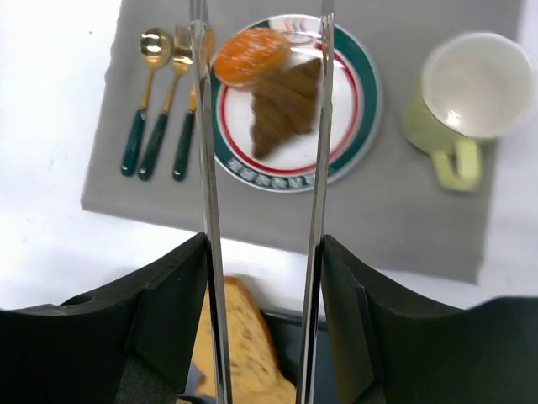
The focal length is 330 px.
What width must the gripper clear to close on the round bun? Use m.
Probably around 0.052 metres.
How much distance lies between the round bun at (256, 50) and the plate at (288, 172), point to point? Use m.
Just about 0.130 metres.
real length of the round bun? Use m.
It measures roughly 0.084 metres.
